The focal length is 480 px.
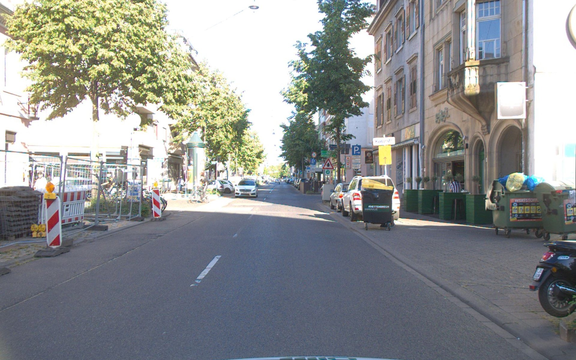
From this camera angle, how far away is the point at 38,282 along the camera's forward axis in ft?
24.3

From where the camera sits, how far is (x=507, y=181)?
12930 mm

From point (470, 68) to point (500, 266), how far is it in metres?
8.80

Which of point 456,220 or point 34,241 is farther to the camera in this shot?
point 456,220

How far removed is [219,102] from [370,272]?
37.9 meters

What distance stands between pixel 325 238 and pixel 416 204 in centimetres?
1154

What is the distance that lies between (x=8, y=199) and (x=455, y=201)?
14693 millimetres

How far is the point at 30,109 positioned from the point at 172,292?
21682 millimetres

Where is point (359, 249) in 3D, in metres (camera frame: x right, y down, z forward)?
(1.54, 1.60, 11.16)

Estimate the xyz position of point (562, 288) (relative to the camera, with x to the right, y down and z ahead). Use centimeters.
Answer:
(291, 115, 523)

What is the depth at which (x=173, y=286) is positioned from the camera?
7.07m

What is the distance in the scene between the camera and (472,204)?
1684 cm

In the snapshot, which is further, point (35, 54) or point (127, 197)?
point (127, 197)

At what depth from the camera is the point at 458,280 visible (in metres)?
7.53

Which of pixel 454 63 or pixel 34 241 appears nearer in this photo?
pixel 34 241

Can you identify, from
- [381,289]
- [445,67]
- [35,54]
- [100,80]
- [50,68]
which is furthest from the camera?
[445,67]

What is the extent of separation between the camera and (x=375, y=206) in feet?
50.3

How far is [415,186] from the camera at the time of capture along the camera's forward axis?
25815 mm

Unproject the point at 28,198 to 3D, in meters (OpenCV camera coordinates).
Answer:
(-6.85, 0.52, 12.55)

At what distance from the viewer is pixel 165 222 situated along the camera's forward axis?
1834cm

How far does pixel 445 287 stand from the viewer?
7.27 meters

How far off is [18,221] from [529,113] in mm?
14328

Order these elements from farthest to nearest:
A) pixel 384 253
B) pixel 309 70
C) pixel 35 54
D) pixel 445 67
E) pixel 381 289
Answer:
1. pixel 309 70
2. pixel 445 67
3. pixel 35 54
4. pixel 384 253
5. pixel 381 289
